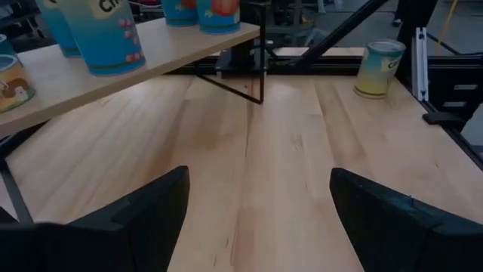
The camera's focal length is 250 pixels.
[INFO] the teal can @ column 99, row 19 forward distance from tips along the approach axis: 0.18 meters
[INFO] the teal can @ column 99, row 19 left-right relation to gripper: Left
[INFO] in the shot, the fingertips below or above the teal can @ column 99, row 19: Below
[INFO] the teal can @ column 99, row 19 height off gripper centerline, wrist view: 0.09 meters up
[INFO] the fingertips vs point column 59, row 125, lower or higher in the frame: Lower
